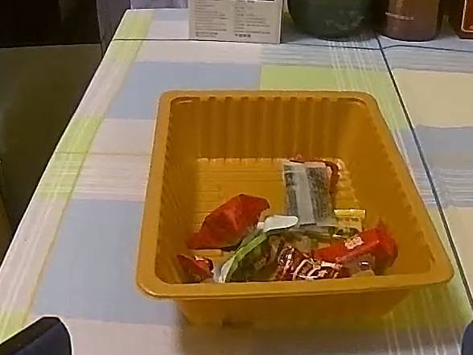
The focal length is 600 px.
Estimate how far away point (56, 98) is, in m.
1.110
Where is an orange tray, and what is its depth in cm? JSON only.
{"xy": [154, 191], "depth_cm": 45.6}
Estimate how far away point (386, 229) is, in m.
0.485
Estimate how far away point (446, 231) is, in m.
0.527
